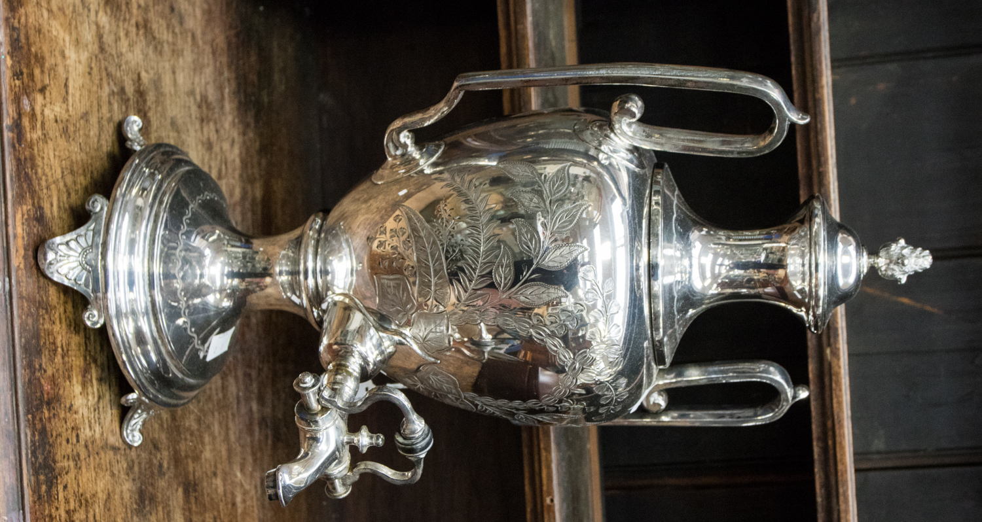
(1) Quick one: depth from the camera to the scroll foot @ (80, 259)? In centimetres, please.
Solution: 42.6 cm.
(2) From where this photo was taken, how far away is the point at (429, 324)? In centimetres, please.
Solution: 41.0 cm.
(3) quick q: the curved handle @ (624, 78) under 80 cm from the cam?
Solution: Yes.
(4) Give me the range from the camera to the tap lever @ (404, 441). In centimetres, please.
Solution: 40.9 cm.
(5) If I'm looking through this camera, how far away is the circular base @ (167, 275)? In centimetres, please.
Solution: 45.1 cm.
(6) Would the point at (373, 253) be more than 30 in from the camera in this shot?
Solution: No.
